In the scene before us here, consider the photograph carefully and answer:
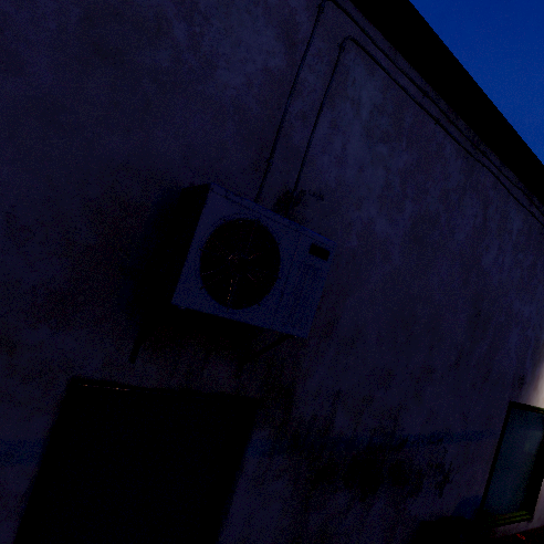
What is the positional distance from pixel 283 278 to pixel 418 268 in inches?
68.5

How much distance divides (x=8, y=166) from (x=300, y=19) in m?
1.77

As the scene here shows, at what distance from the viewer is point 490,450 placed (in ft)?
13.9

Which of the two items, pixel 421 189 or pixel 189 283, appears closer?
pixel 189 283

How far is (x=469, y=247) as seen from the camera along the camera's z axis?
11.2 feet

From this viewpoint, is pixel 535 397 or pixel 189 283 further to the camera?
pixel 535 397

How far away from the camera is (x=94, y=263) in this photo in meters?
1.64

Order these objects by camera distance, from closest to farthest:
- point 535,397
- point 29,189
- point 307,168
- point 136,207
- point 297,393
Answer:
1. point 29,189
2. point 136,207
3. point 307,168
4. point 297,393
5. point 535,397

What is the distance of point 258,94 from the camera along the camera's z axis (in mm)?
1999

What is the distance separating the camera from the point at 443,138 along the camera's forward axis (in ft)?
9.79

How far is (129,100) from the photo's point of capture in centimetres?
164

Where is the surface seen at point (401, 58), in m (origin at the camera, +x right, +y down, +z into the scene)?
(0.94, -1.55, 2.59)

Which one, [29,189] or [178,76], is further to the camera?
[178,76]

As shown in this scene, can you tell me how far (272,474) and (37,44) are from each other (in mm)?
2710

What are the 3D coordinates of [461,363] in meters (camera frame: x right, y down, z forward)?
(1.89, 0.91, 3.61)

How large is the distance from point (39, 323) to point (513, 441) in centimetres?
557

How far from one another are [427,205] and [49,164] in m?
2.69

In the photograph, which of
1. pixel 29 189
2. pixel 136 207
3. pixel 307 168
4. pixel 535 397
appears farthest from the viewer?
pixel 535 397

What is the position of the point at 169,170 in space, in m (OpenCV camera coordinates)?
(-0.52, -0.52, 1.78)

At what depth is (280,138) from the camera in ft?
6.95

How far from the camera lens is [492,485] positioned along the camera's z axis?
4520 mm

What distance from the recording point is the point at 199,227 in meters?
1.47

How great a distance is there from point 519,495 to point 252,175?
5.91 metres
